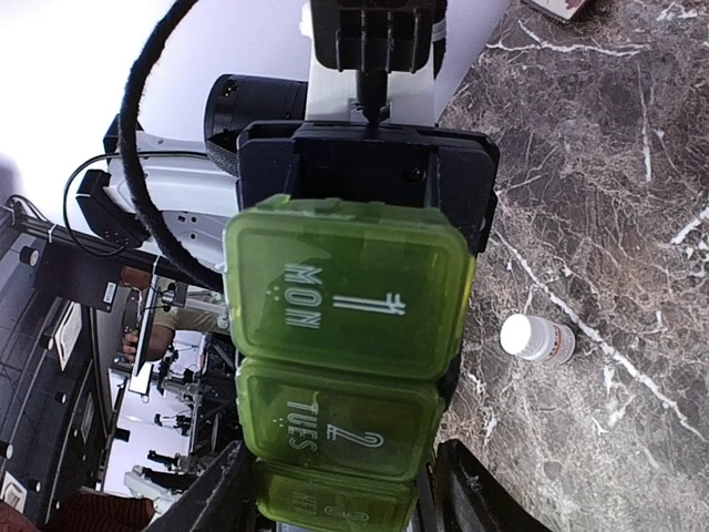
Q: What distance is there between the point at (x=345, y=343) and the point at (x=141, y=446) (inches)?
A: 142.7in
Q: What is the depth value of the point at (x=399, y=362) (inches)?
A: 2.5in
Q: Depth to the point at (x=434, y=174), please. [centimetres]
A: 11.3cm
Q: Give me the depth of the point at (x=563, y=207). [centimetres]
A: 29.7cm
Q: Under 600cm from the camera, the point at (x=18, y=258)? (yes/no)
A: yes
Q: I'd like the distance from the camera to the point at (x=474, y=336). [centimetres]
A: 36.2cm
